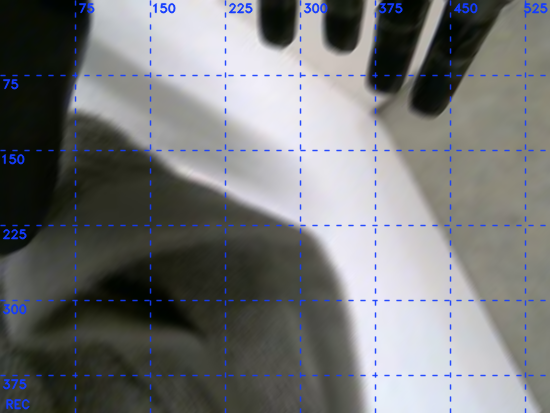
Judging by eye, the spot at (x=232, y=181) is 37.3 centimeters from the camera.
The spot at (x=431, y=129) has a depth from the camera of 81.3 centimeters.
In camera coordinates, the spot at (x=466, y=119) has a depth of 76.7 centimeters.
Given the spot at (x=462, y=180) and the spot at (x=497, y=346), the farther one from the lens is the spot at (x=462, y=180).
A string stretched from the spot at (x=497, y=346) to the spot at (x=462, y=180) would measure 27.0 centimeters.
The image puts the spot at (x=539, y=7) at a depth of 73.6 centimeters.
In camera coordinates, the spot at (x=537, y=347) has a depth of 58.0 centimeters.
